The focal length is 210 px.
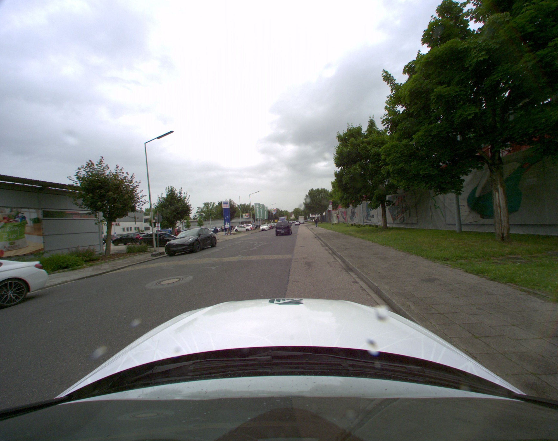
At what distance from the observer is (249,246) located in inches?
533

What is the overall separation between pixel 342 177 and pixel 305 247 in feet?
27.0

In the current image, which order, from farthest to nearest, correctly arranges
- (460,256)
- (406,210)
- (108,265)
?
(406,210) → (108,265) → (460,256)

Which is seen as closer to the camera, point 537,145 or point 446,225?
point 537,145

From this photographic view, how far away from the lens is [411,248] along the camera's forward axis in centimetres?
764

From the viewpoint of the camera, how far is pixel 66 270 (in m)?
10.2

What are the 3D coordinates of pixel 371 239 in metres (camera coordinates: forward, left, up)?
(11.37, -4.80, -1.12)

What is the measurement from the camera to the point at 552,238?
703cm

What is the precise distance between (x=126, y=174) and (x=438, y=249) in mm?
19450

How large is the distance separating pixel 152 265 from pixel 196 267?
10.8 feet

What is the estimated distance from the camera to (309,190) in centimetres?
6266

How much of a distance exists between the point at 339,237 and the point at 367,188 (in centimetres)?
416

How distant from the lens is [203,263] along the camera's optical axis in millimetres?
8763

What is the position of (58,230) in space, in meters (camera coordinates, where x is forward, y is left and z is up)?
(14.22, 15.33, -0.73)

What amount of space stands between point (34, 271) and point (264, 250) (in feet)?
26.4

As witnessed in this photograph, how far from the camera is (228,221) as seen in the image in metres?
37.6

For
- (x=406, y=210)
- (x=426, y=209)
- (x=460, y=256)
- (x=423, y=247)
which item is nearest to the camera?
(x=460, y=256)

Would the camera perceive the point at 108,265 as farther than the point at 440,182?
Yes

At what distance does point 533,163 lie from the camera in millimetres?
7910

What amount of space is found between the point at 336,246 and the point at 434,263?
5205 millimetres

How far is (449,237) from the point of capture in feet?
29.6

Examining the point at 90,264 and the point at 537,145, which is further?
the point at 90,264

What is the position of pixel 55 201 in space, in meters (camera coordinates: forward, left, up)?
(14.21, 15.46, 1.21)
